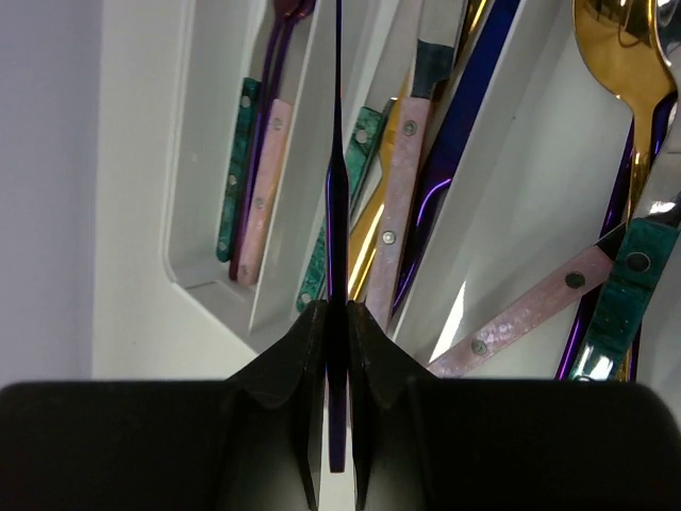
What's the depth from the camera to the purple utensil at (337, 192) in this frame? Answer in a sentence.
I'd estimate 11.8 cm.
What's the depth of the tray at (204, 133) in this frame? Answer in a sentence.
I'd estimate 24.1 cm.
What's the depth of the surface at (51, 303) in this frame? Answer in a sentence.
I'd estimate 45.4 cm.
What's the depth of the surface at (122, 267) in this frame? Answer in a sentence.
I'd estimate 39.5 cm.
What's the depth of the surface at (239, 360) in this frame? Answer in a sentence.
I'd estimate 29.8 cm.
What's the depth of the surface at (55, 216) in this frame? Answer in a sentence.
I'd estimate 41.4 cm.
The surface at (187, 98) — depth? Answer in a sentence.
It's roughly 22.5 cm from the lens.
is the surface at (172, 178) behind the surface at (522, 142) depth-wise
Yes.
